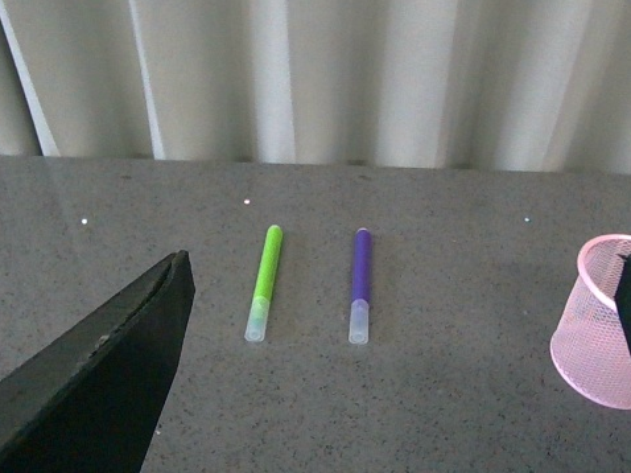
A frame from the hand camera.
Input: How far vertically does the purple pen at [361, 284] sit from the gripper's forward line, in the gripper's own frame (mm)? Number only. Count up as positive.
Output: -261
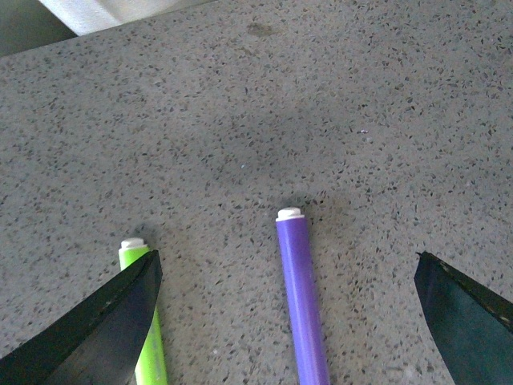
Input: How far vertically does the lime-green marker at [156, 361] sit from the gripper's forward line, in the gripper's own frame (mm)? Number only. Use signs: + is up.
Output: -86
